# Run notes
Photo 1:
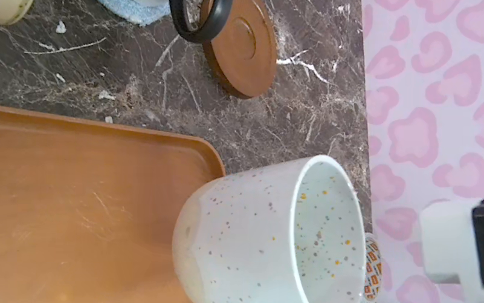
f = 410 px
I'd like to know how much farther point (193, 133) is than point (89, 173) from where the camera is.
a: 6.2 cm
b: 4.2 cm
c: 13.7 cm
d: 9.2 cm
d: 9.2 cm
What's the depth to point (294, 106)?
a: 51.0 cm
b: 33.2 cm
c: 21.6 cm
a: 51.0 cm
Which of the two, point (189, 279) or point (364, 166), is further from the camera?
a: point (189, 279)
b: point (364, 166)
b: point (364, 166)
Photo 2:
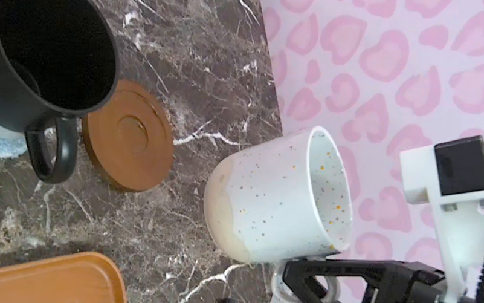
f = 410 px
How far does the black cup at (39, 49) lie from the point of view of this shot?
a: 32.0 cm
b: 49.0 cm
a: 32.0 cm
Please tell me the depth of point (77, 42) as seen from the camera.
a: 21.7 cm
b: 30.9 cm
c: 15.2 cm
b: 30.9 cm
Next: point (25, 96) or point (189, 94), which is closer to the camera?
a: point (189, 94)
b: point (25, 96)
b: point (25, 96)
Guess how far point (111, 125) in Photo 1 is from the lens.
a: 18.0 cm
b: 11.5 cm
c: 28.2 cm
c: 28.2 cm
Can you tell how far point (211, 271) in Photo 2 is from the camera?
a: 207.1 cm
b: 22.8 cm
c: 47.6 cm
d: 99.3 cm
c: 47.6 cm
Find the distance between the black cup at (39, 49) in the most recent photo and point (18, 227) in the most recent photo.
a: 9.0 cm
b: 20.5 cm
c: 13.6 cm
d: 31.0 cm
c: 13.6 cm
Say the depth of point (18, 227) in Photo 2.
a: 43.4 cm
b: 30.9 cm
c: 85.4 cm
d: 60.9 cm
b: 30.9 cm
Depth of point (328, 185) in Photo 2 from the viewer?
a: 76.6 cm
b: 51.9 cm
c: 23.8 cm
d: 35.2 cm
d: 35.2 cm
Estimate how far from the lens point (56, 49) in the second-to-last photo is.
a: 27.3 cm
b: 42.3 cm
a: 27.3 cm
